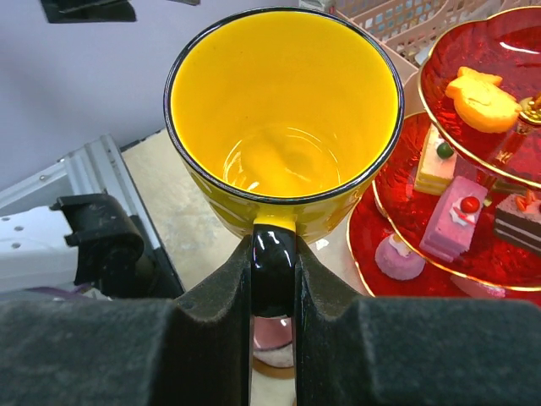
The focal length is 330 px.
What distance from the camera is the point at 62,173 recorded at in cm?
55.7

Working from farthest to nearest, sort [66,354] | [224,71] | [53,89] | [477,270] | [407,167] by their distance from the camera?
[53,89], [407,167], [477,270], [224,71], [66,354]

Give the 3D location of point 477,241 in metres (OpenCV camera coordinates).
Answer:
(0.171, 0.029, 0.280)

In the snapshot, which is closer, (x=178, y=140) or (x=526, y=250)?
(x=178, y=140)

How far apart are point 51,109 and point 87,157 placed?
9.2 centimetres

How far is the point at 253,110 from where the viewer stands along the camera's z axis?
172 millimetres

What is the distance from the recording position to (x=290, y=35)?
14.4cm

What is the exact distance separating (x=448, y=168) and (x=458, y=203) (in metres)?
0.04

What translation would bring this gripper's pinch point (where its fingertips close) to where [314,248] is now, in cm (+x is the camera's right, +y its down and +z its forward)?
(5.0, 3.7, 28.1)

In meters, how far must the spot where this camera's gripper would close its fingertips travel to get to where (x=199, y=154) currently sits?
0.05

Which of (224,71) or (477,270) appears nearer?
(224,71)

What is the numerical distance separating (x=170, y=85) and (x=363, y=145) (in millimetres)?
86

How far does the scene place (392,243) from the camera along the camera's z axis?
379 mm

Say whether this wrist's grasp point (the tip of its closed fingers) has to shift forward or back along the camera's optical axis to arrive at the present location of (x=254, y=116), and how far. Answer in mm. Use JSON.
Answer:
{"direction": "forward", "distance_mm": 25}

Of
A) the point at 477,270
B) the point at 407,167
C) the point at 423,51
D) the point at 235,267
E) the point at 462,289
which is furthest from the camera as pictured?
the point at 423,51

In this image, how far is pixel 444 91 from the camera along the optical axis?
225 mm

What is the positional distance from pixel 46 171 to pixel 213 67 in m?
0.56

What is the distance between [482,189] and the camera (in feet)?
0.91

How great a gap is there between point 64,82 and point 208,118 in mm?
474

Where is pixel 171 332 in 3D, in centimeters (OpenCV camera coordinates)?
(-1.2, 1.5, 3.9)

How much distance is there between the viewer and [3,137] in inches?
19.90

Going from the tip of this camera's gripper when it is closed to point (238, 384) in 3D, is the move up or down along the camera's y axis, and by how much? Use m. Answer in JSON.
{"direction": "down", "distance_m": 0.026}

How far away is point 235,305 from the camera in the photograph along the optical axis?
0.244 ft

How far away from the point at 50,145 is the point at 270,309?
594 mm

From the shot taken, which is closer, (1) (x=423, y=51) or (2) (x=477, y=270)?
(2) (x=477, y=270)

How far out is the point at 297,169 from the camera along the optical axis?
182 millimetres

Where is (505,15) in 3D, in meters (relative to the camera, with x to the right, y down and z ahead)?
(0.164, -0.137, 0.235)
